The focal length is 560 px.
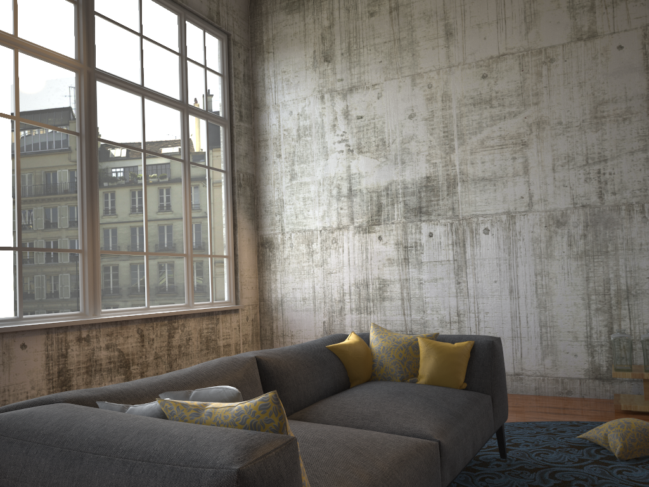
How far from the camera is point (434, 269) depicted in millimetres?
6179

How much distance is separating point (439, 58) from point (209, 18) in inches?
107

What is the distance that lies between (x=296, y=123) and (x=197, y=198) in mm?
1624

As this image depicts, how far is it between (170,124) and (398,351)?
12.6 ft

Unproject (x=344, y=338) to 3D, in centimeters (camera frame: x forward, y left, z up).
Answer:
(388, -14, -53)

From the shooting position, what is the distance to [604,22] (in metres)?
5.45

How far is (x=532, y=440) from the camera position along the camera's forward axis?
4129mm

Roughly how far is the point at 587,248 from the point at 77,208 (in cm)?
478

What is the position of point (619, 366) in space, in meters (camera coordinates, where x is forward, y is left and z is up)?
(4.86, -2.55, -0.91)

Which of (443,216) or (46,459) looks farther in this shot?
(443,216)

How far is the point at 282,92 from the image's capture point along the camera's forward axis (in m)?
7.12

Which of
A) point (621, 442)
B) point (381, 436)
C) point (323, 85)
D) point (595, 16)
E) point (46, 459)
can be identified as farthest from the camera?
point (323, 85)

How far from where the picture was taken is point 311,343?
11.8 feet

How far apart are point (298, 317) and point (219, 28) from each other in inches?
144

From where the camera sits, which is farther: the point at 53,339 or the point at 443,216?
the point at 443,216

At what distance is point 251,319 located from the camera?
709 cm

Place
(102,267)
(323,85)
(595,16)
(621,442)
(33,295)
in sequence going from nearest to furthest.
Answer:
(621,442) < (33,295) < (102,267) < (595,16) < (323,85)

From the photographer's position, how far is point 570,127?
5.57m

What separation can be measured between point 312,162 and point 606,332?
3744 mm

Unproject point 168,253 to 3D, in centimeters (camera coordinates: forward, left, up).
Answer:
(591, 164, 8)

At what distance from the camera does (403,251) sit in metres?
6.35

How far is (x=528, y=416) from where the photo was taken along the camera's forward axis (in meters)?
4.85
